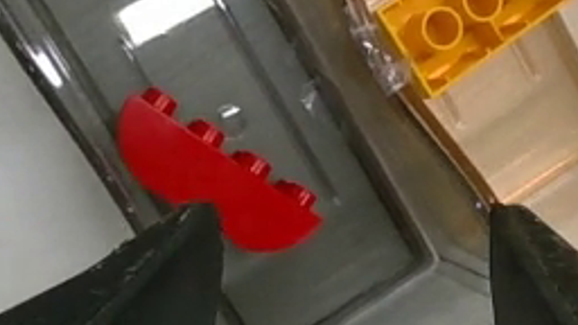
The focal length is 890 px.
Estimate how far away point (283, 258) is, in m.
0.28
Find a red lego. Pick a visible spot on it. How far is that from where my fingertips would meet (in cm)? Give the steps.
Where the fingertips would meet: pixel (348, 221), depth ≈ 14.9 cm
Red lego: pixel (179, 163), depth ≈ 23.6 cm
Ahead = object depth − fingertip depth = 23.6 − 14.9 = 8.7 cm
Right of the fingertips ≈ -4.9 cm
Down from the fingertips ≈ -0.6 cm
Total distance = √(ahead² + right² + down²) = √(8.7² + (-4.9)² + (-0.6)²) = 10.0 cm
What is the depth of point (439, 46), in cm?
26.9
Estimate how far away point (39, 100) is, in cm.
26.0
